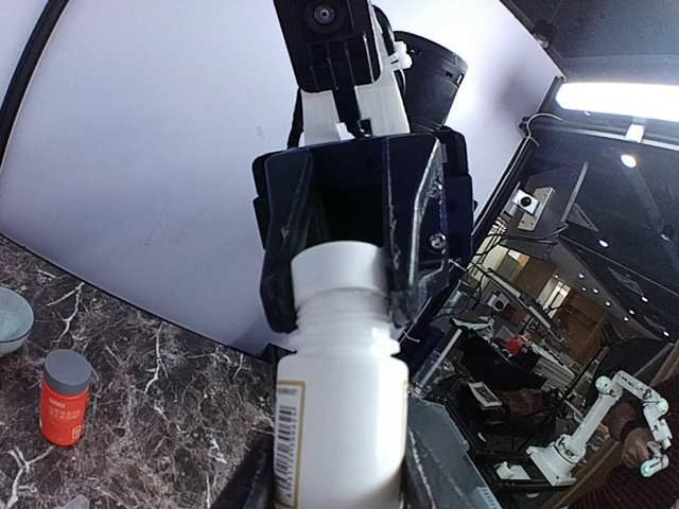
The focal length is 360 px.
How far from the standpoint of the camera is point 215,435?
1.517ft

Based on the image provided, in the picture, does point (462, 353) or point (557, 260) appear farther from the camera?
point (557, 260)

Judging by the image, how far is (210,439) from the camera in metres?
0.449

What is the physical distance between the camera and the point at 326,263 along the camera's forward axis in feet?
0.293

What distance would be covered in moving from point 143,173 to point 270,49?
0.326 meters

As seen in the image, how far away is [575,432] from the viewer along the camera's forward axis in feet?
2.578

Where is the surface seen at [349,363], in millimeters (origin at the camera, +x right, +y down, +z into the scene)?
(4, 24, 80)

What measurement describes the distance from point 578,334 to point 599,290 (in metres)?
0.912

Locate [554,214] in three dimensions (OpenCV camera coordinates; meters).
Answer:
(0.465, -0.086, 0.657)

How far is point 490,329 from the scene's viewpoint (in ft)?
12.734

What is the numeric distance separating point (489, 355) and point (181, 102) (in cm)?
360.1

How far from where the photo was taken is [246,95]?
0.602m

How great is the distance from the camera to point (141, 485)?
0.318 metres

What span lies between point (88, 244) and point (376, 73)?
0.708m

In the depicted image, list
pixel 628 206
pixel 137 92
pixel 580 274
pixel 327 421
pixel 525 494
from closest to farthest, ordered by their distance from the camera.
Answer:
1. pixel 327 421
2. pixel 137 92
3. pixel 525 494
4. pixel 628 206
5. pixel 580 274

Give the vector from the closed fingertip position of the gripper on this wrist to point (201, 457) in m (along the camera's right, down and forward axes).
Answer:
(-0.173, 0.211, 0.316)

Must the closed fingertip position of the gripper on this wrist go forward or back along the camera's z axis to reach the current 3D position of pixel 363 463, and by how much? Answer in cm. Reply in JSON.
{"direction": "back", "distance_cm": 2.2}

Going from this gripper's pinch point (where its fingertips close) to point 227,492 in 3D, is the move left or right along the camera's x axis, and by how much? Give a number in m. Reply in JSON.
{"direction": "left", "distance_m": 0.024}

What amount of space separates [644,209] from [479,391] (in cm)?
290.3

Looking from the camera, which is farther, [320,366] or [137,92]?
[137,92]

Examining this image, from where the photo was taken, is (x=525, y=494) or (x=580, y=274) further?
(x=580, y=274)

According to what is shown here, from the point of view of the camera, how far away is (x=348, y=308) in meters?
0.087

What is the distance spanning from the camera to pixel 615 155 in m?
0.502

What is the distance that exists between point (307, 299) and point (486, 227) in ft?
2.571

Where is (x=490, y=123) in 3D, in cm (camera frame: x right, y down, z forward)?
(35.0, -29.0, 71.0)

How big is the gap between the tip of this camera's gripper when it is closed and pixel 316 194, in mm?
93

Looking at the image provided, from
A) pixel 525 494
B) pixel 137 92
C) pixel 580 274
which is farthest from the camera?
pixel 580 274
